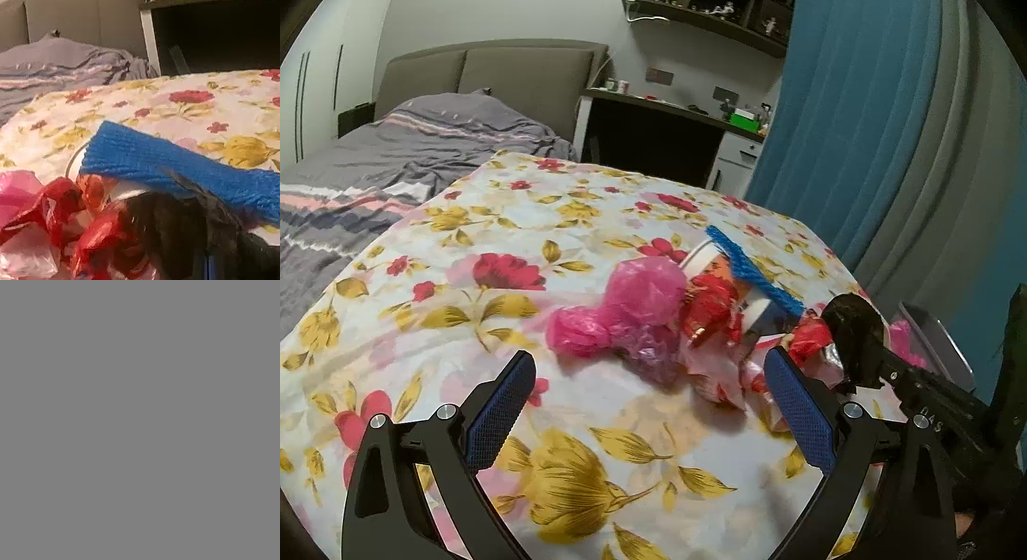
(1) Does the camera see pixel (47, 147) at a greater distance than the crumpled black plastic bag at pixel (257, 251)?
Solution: yes
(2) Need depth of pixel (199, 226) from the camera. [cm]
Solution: 12.9
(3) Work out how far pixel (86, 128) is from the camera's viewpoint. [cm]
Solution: 48.1
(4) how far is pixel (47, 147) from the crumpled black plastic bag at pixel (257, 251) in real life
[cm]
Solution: 38.4
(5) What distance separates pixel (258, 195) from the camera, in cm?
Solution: 22.2
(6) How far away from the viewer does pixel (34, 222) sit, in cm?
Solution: 18.9
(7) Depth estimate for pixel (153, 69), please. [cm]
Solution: 144.2
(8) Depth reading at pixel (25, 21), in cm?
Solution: 187.2
